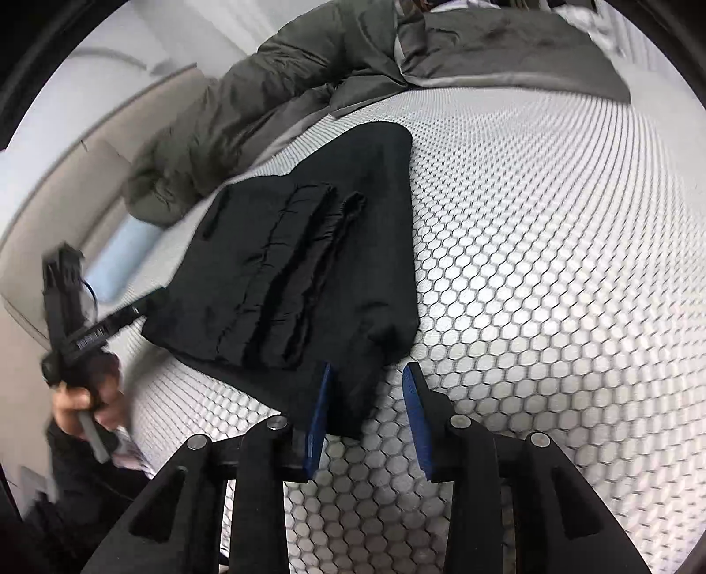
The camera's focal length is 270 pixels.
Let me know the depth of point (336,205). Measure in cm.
20.1 cm.

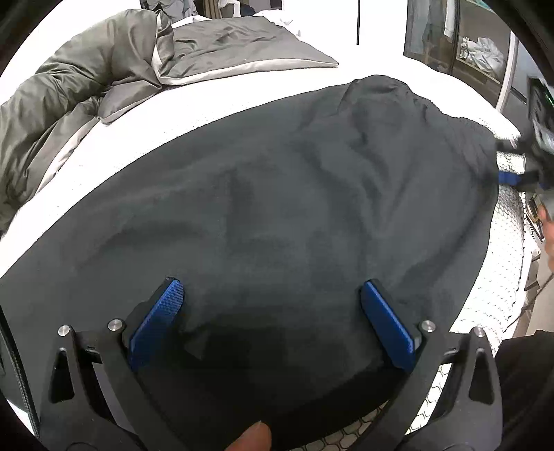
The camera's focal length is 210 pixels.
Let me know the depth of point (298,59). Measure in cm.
37.4 cm.

